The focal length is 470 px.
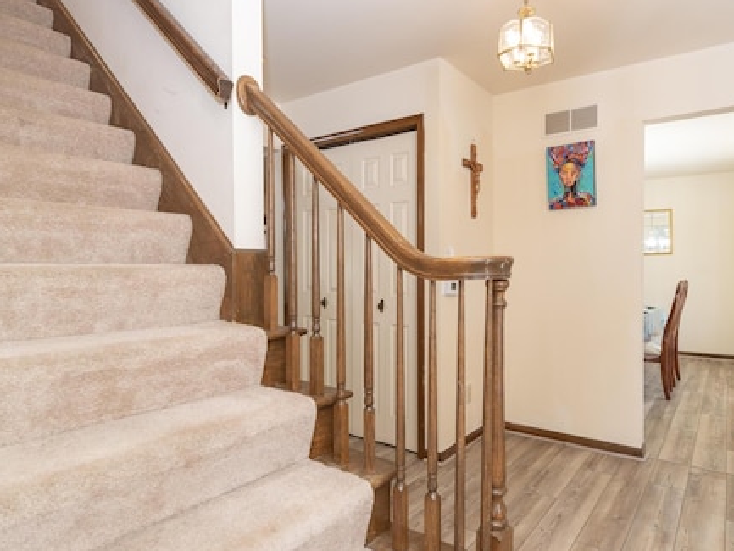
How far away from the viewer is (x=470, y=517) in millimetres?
2238

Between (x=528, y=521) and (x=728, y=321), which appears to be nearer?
(x=528, y=521)

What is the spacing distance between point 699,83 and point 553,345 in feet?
6.07

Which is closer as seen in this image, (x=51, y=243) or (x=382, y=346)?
(x=51, y=243)

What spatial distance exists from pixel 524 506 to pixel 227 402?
1.70 m

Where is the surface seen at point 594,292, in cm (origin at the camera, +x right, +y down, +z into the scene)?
(152, 11, 295)

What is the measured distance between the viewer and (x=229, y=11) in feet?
5.91

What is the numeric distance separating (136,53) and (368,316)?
1.66m

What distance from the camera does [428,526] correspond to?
1285mm

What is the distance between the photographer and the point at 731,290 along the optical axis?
5.44 meters

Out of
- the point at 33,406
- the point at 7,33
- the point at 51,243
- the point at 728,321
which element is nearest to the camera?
the point at 33,406

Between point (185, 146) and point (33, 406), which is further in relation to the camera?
point (185, 146)

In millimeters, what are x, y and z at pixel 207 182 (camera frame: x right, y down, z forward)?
(-595, -359, 1918)

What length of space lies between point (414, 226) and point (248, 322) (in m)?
1.59

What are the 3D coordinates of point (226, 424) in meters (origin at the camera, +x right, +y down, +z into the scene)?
(-0.35, 0.39, 1.27)

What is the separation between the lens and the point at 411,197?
10.1ft

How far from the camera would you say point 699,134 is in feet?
13.3

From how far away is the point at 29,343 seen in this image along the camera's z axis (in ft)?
4.46

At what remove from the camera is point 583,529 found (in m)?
2.05

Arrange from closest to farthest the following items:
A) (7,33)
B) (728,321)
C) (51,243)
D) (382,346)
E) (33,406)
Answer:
(33,406) → (51,243) → (7,33) → (382,346) → (728,321)

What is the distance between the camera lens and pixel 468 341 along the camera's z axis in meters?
3.12

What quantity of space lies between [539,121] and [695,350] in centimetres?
453

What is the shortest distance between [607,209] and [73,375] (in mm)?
2889
